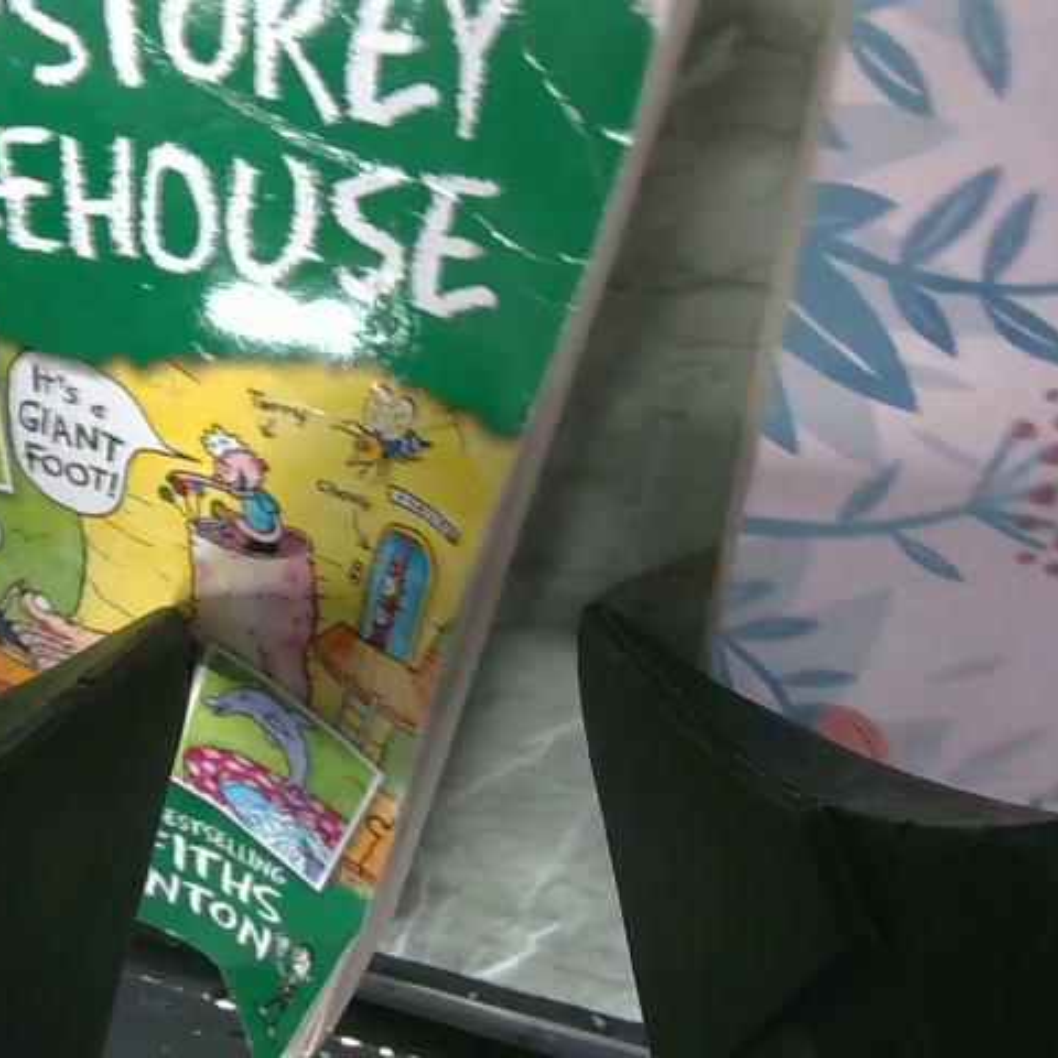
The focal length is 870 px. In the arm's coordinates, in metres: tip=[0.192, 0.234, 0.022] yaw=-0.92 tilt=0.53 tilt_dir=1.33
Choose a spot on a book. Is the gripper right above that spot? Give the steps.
Book: at (197, 303)
Where the gripper would land: (380, 631)
Error right in the image ≈ -0.020 m
Error up in the image ≈ 0.058 m
Image right, in the arm's axes = (cos(yaw), sin(yaw)) = (cos(-0.92), sin(-0.92)) = (0.606, -0.796)
Image up, in the arm's axes = (-sin(yaw), cos(yaw)) = (0.796, 0.606)
Move = error right · image right + error up · image up = -0.020 · (0.606, -0.796) + 0.058 · (0.796, 0.606) = (0.034, 0.051) m
New position = tip + move = (0.192, 0.234) + (0.034, 0.051) = (0.226, 0.285) m
Length of the move = √(0.034² + 0.051²) = 0.061 m
Lined up (within 0.02 m)? 0.061 ≥ 0.02, so no
